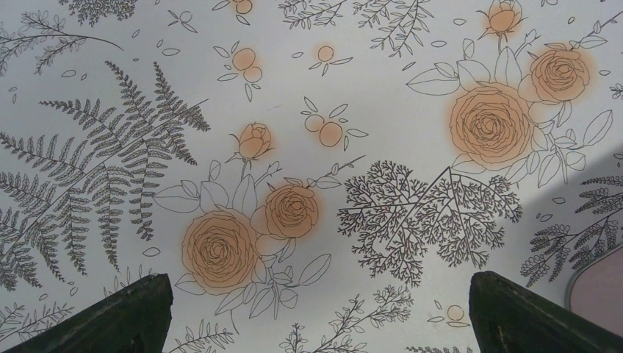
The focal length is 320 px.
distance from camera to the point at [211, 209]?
16.0 centimeters
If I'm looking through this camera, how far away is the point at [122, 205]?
16.5 centimeters
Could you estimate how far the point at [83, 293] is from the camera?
16.2 centimeters
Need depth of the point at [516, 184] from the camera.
14.9 centimeters
